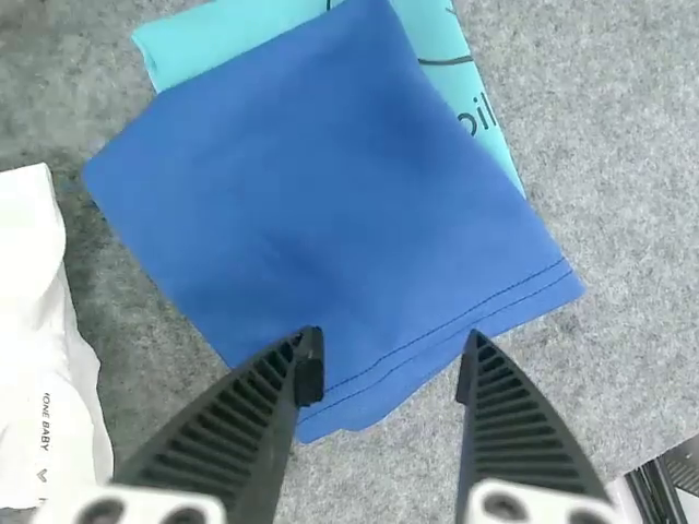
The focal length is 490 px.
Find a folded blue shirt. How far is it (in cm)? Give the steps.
Position in the image: (329, 209)
Endpoints: (217, 68), (432, 374)
Size in the image = √((432 − 217)² + (374 − 68)²) = 374 px
Real size ≈ 15.9 cm
Distance = focal length × real size ÷ size in the image = 490 × 15.9 ÷ 374 = 20.8 cm
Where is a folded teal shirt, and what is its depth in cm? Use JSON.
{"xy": [486, 109], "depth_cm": 25.3}
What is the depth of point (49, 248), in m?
0.20
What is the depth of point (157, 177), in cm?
19.5
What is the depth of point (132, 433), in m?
0.23
